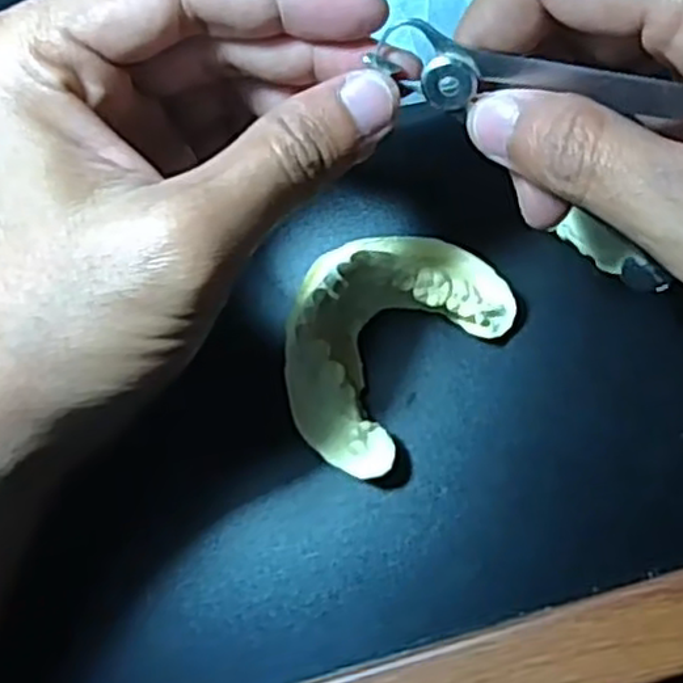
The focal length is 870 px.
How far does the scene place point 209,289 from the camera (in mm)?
188

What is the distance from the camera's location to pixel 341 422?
0.257 m

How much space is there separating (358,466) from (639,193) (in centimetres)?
12.0

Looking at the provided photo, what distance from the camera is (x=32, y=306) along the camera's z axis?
182 mm

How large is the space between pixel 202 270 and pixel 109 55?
2.15 inches

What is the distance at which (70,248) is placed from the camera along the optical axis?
0.592 ft

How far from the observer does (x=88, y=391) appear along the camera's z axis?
0.191 meters

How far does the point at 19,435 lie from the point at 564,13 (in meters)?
0.145

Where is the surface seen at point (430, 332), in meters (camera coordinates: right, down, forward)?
(0.028, -0.004, 0.273)

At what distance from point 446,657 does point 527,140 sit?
145 mm

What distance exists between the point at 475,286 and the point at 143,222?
0.368ft

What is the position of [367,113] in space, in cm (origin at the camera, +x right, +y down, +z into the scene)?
(0.6, -5.4, 19.7)

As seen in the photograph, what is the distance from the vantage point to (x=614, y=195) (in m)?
0.176

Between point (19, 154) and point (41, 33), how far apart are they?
0.088ft

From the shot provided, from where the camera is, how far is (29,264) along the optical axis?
7.15 inches

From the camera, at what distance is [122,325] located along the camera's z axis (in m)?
0.185

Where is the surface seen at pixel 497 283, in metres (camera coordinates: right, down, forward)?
(0.047, -0.018, 0.259)

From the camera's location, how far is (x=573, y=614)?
251 mm
